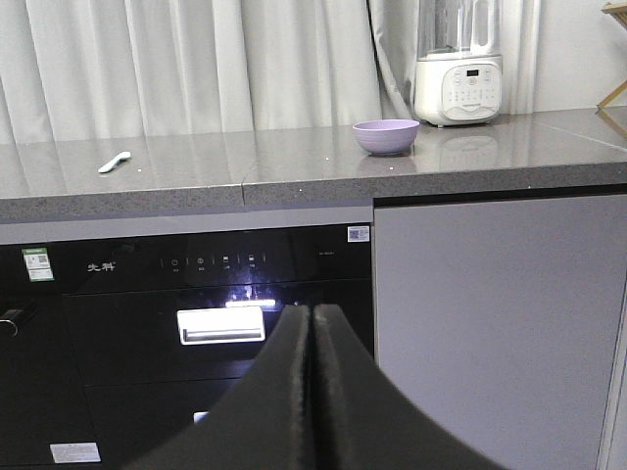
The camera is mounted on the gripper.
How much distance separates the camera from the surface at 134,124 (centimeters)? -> 147.0 cm.
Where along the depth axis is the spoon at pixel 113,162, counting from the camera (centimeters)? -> 106.3 cm.
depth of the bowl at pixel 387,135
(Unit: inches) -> 37.0 in.
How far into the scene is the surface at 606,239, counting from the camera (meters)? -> 0.882 m.
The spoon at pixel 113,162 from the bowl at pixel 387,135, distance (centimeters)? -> 58.7 cm.
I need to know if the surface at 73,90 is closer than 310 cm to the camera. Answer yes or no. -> Yes.
